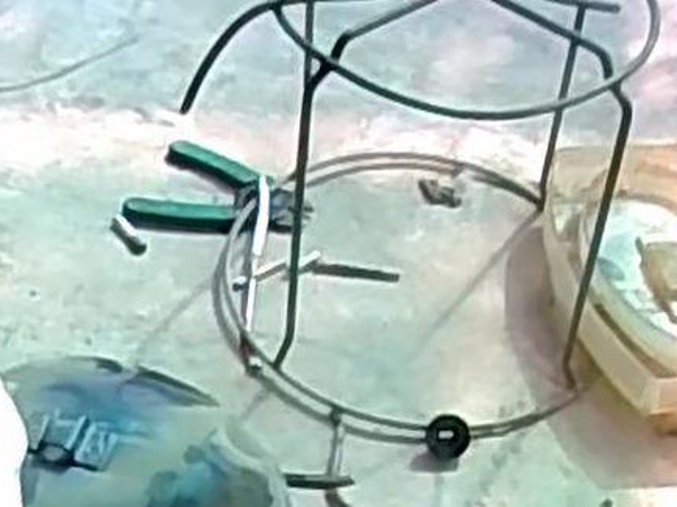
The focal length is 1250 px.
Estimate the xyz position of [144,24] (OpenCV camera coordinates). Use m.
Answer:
(-0.172, -0.203, 1.119)

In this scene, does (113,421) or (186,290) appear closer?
(113,421)

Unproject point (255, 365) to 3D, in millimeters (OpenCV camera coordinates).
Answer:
(-55, 75, 825)

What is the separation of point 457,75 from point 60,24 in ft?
1.149

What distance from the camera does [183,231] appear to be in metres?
0.922

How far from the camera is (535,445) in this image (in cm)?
79.0

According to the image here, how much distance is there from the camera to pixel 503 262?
0.908 meters

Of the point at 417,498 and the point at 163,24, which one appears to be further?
the point at 163,24

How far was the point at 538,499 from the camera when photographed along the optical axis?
75.8 cm

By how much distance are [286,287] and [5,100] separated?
0.313 m

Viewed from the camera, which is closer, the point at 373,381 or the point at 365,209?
the point at 373,381

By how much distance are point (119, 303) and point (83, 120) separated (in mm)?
209

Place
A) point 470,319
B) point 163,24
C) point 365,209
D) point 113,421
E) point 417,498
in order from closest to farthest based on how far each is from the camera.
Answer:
point 113,421, point 417,498, point 470,319, point 365,209, point 163,24

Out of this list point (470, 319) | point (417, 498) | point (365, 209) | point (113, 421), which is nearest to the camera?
point (113, 421)

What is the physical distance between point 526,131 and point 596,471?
0.335 meters

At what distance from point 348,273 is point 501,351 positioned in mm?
129

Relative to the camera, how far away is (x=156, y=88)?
1063mm

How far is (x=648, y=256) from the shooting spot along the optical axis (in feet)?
2.793

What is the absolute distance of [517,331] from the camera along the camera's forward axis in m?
0.851

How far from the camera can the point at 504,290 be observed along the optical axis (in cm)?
88.5

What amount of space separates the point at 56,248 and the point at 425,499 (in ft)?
1.068

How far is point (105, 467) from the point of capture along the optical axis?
0.562m

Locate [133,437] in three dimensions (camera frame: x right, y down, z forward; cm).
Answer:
(-9.5, 8.5, 57.6)
